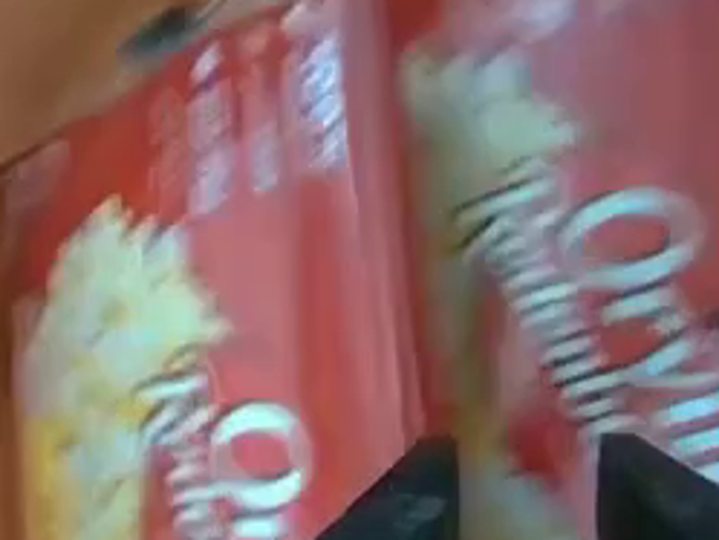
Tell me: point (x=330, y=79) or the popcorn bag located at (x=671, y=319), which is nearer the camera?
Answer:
the popcorn bag located at (x=671, y=319)
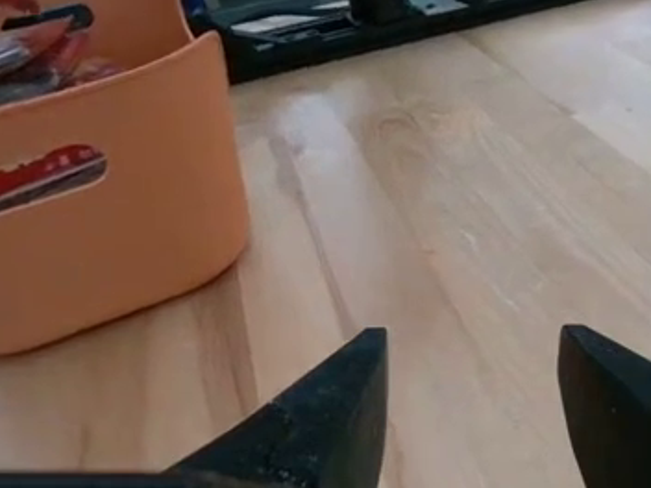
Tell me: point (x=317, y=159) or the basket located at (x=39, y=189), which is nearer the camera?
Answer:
the basket located at (x=39, y=189)
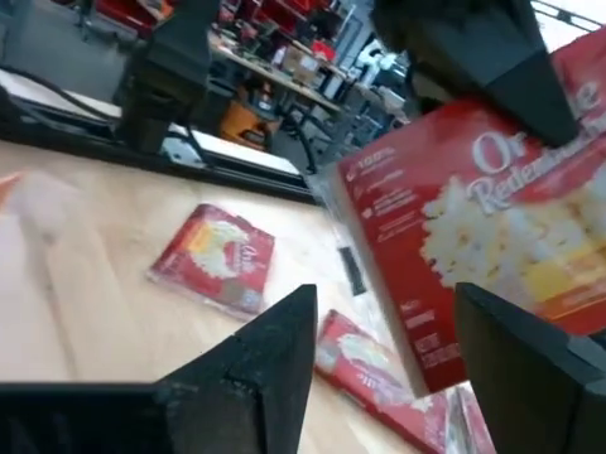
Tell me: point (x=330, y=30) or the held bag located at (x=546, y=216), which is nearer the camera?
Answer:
the held bag located at (x=546, y=216)
